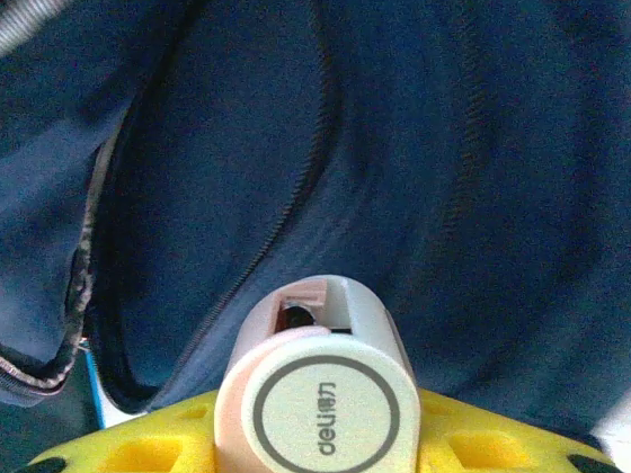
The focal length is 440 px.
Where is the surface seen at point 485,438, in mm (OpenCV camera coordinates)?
(27, 33, 70)

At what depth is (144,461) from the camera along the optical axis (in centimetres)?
7.0

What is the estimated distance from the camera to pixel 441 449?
65 mm

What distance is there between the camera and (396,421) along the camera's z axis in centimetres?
6.4

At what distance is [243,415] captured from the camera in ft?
0.212

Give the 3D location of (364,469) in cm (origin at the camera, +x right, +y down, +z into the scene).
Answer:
(0.7, 3.5, 6.5)

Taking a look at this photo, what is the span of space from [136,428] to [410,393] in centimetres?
4.5

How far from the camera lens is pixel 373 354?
0.063 meters

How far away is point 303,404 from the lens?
0.064m

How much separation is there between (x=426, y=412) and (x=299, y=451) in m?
0.025

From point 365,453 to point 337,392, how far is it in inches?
0.43

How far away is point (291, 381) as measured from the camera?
6.3cm

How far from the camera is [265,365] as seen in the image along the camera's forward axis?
0.063 meters
